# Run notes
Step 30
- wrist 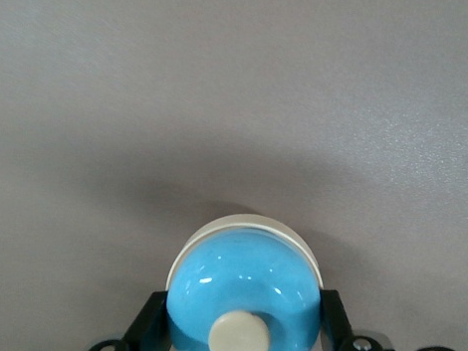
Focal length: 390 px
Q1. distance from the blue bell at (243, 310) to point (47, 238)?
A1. 13.4 cm.

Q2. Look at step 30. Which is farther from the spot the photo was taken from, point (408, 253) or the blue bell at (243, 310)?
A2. Point (408, 253).

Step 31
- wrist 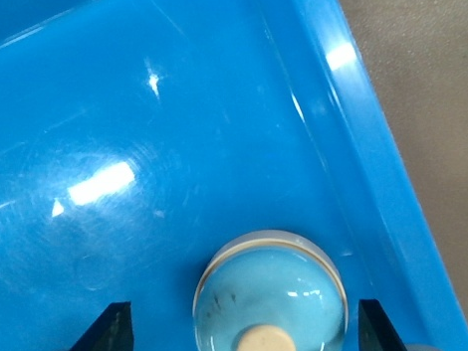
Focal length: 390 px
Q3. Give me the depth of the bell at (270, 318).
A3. 13.3 cm.

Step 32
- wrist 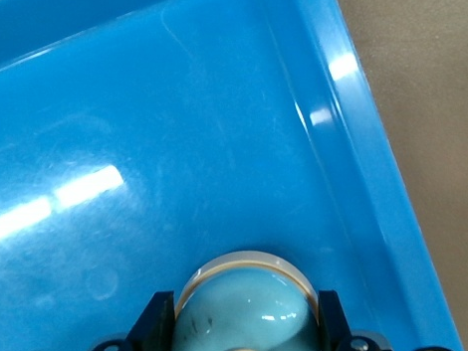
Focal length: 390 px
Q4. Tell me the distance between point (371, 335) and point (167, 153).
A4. 12.4 cm.

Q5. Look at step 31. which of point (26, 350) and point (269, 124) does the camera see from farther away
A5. Point (26, 350).

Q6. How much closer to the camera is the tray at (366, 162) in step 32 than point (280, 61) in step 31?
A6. 2.3 cm.

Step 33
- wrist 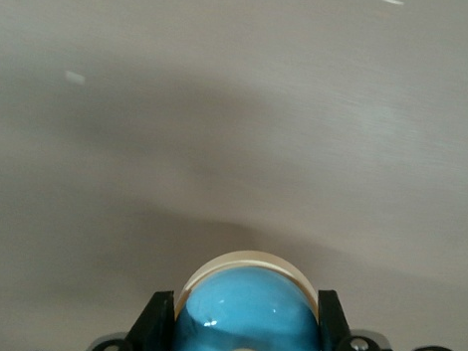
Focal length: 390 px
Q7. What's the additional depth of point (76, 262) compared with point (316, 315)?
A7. 7.8 cm.

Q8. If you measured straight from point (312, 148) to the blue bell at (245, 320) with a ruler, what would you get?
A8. 10.1 cm.

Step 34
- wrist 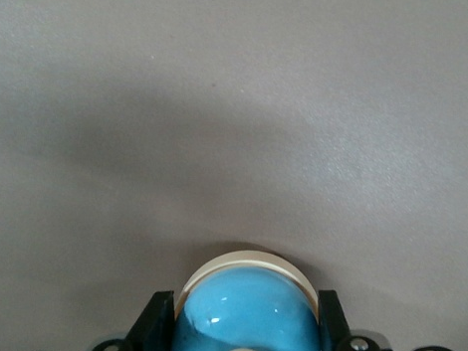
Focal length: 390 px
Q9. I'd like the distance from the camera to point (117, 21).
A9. 17.2 cm.

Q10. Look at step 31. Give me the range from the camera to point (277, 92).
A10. 16.0 cm.

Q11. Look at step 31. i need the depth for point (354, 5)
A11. 15.5 cm.

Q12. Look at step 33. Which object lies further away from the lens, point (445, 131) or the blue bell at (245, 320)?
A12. Point (445, 131).

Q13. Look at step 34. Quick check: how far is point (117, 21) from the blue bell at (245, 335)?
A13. 14.0 cm.

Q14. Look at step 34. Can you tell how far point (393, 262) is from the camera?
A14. 17.5 cm.

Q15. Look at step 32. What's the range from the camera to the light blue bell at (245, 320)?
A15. 13.3 cm.

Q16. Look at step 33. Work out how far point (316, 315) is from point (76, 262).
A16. 14.1 cm.

